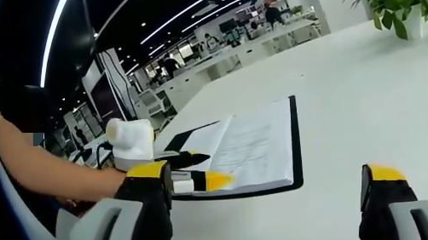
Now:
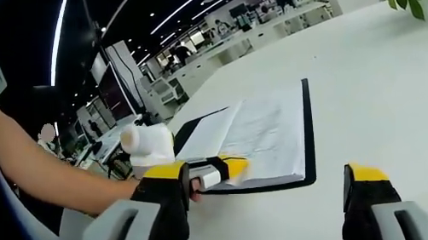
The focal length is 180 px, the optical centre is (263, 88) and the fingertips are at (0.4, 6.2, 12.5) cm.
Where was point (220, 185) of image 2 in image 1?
[214, 191]
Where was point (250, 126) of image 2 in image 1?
[241, 137]
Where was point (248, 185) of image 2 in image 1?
[240, 191]
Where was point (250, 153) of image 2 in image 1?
[241, 161]
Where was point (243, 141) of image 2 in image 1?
[234, 150]
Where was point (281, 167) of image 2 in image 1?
[271, 174]
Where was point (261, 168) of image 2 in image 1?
[252, 174]
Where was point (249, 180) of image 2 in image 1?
[241, 186]
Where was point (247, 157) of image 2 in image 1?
[239, 164]
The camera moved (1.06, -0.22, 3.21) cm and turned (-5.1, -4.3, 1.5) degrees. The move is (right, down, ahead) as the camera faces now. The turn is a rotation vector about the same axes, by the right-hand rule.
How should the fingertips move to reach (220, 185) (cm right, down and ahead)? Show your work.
Match in image 1: (214, 191)
Lens distortion: too large to triangulate
Depth ≈ 27.0 cm
Right of the camera ≈ -7.3 cm
Down from the camera ≈ 16.7 cm
Offset = (right, down, depth) - fingertips = (-7.3, 16.7, 27.0) - (0.4, 6.2, 12.5) = (-7.7, 10.5, 14.5) cm
Would closing now pinch that exact spot? no
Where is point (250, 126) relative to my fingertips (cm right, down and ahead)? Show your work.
Match in image 1: (241, 137)
Lens distortion: small
Without the rotation = (241, 137) rotated by (5.1, 4.3, -1.5) degrees = (256, 120)
Shift in x = 256 - 250 = 6 px, too small to triangulate
Depth ≈ 39.2 cm
Right of the camera = (x - centre x) · depth / focal length = (250 - 263) · 39.2 / 180 = -2.8 cm
Down from the camera = (y - centre y) · depth / focal length = (126 - 88) · 39.2 / 180 = 8.3 cm
Offset = (right, down, depth) - fingertips = (-2.8, 8.3, 39.2) - (0.4, 6.2, 12.5) = (-3.2, 2.1, 26.7) cm
Would closing now pinch that exact spot? no
